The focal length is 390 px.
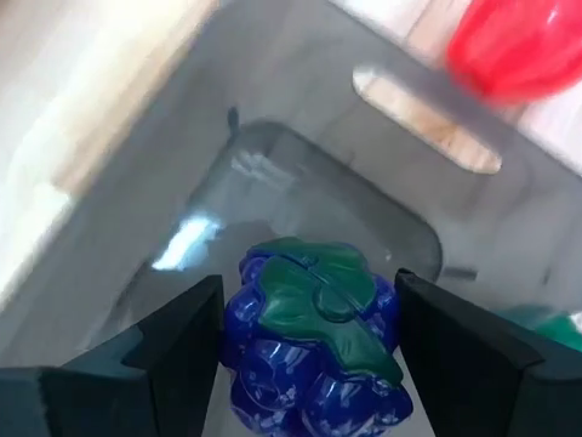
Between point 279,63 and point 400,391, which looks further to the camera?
point 279,63

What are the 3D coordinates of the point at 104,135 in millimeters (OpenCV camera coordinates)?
(-84, -38, 174)

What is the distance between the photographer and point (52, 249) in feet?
0.546

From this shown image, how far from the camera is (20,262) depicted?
16.4 cm

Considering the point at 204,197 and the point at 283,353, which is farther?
the point at 204,197

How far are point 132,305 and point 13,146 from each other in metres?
0.088

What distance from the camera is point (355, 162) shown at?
0.627 ft

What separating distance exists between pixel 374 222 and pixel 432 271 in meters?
0.037

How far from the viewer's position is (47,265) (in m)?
0.165

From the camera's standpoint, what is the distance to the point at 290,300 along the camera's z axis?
0.086 metres

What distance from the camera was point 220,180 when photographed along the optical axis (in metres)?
0.180

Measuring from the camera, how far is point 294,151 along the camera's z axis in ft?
0.612

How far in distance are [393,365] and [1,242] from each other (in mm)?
169

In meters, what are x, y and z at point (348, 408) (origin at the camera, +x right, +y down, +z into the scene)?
(0.012, 0.039, 0.080)

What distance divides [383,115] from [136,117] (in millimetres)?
118

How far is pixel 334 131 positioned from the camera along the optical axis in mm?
191

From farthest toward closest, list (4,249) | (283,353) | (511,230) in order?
(511,230) → (4,249) → (283,353)

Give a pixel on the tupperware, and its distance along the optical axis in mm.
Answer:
(508,231), 202 mm
